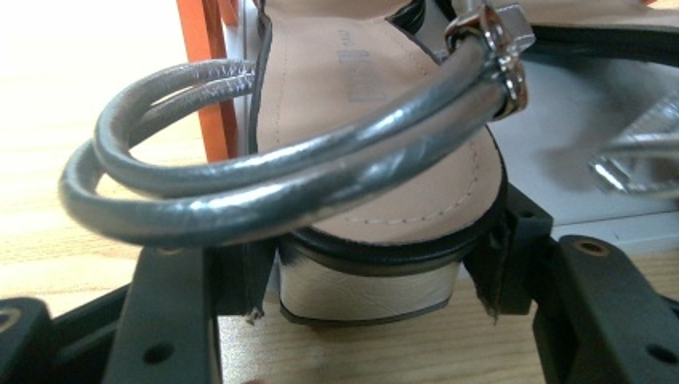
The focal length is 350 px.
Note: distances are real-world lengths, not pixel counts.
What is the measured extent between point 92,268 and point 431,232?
11.4 centimetres

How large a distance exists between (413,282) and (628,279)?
0.127ft

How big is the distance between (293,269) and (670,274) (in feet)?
0.452

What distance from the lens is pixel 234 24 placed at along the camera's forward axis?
17.7 cm

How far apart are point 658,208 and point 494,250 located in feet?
0.326

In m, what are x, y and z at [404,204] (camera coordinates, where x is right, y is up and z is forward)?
(0.014, -0.003, 0.075)

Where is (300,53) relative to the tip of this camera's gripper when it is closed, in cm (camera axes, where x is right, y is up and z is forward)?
(-1.7, 3.9, 0.3)

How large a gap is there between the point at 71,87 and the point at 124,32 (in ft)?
0.148

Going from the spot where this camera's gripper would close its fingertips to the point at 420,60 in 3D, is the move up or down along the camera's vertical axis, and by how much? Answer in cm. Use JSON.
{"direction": "up", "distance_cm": 3.7}

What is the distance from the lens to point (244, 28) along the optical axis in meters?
0.179

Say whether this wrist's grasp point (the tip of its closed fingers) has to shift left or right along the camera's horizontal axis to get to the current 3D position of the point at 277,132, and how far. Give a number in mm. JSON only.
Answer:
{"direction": "left", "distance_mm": 20}

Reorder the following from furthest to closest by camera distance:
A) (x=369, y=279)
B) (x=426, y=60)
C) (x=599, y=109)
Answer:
(x=599, y=109)
(x=426, y=60)
(x=369, y=279)

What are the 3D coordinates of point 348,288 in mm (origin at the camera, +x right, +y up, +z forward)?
(2, -22, 78)

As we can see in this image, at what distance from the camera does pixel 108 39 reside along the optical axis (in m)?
0.183

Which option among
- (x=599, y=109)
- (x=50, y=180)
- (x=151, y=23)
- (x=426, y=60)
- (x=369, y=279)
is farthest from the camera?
(x=151, y=23)

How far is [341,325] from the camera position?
10.0cm

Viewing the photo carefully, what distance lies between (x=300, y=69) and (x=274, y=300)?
0.229 feet

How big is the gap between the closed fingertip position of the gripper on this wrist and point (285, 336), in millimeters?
54

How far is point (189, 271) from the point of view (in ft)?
0.217

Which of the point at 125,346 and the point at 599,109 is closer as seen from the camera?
the point at 125,346

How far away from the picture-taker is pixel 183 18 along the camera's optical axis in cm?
9.6

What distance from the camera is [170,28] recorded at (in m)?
0.190

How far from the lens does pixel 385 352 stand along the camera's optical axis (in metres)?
0.107

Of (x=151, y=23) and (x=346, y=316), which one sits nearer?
(x=346, y=316)

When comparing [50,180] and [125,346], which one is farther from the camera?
[50,180]

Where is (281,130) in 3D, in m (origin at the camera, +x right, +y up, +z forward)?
(-0.014, 0.015, 0.085)

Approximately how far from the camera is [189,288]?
2.43 inches
